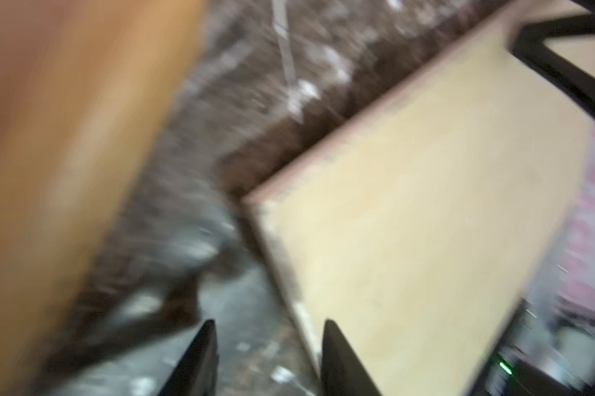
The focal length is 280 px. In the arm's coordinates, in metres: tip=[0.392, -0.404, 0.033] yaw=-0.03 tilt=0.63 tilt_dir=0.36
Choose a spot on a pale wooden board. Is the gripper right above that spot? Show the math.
Pale wooden board: at (410, 221)
Going straight down, the gripper lands at: (241, 300)
Gap right in the image ≈ 0.103 m
Gap up in the image ≈ 0.010 m
Image right, in the arm's axes = (cos(yaw), sin(yaw)) = (cos(-0.03), sin(-0.03)) = (1.000, -0.030)
Image up, in the arm's axes = (-sin(yaw), cos(yaw)) = (0.030, 1.000)
Move = gap right × image right + gap up × image up = 0.103 × (1.000, -0.030) + 0.010 × (0.030, 1.000) = (0.103, 0.007) m
New position = tip + move = (0.392, -0.404) + (0.103, 0.007) = (0.495, -0.397) m
Length of the move = √(0.103² + 0.007²) = 0.103 m
Lined up (within 0.02 m)? 0.103 ≥ 0.02, so no
